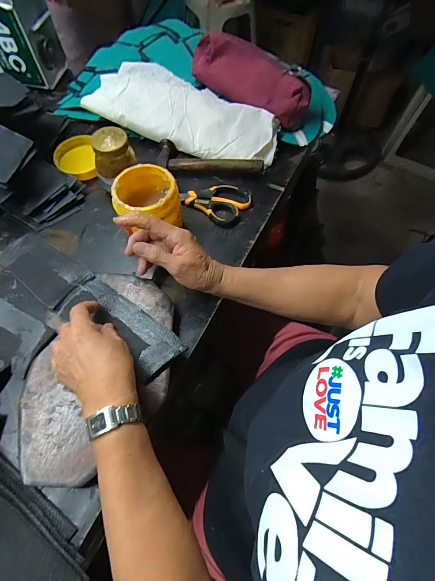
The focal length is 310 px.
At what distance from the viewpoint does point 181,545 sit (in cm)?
24.8

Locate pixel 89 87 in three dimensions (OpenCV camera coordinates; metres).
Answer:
(-0.255, -0.399, 0.653)

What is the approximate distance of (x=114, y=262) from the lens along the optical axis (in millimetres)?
482

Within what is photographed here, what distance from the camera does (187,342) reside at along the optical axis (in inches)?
16.48

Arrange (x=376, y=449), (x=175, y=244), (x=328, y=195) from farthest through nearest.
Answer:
(x=328, y=195) > (x=175, y=244) > (x=376, y=449)

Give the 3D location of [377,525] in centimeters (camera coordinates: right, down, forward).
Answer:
(8.8, 12.9, 15.9)

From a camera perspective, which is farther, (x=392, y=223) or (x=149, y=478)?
(x=392, y=223)

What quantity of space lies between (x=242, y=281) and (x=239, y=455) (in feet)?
0.710

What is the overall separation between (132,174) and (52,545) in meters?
0.465

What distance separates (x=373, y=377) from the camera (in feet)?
0.763

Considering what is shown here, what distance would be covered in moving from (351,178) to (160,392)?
1.533 m

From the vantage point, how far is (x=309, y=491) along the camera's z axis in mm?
204

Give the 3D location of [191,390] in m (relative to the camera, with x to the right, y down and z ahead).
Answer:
(-0.096, 0.362, 1.082)

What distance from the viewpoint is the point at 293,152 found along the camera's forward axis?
594 mm

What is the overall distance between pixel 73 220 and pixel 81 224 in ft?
0.058

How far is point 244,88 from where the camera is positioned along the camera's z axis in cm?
60.6

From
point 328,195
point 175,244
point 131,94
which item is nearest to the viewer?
point 175,244

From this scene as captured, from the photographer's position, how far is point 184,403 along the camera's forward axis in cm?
102.6

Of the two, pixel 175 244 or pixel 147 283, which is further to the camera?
pixel 147 283

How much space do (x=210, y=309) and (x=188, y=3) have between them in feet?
5.037

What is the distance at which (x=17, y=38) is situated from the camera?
24.49 inches

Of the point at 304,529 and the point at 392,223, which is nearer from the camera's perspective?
the point at 304,529

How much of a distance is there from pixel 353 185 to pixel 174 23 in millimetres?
1091
